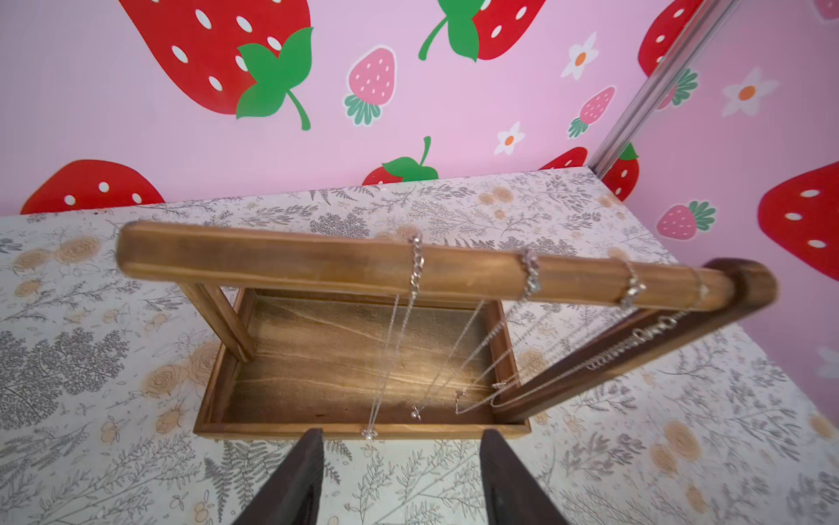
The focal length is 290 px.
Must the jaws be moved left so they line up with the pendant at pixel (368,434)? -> Yes
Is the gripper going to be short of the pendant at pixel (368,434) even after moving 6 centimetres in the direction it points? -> Yes
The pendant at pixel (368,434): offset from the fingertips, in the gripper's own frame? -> Left by 3.9 centimetres, then down by 16.7 centimetres, then forward by 12.2 centimetres
